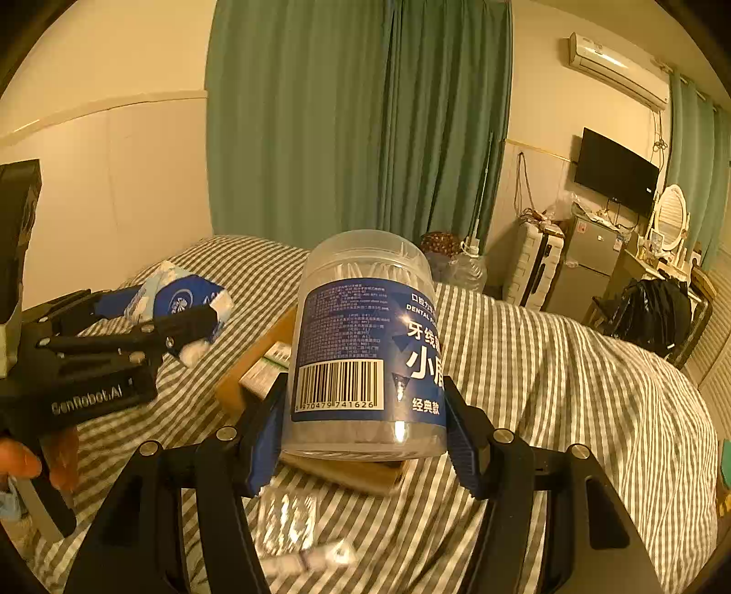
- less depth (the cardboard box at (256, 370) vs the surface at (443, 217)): the cardboard box at (256, 370)
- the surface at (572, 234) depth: 1301 millimetres
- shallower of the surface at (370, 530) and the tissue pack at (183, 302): the tissue pack at (183, 302)
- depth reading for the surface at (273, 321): 491 millimetres
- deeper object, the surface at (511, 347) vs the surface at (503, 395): the surface at (511, 347)
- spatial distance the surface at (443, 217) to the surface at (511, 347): 1863 millimetres
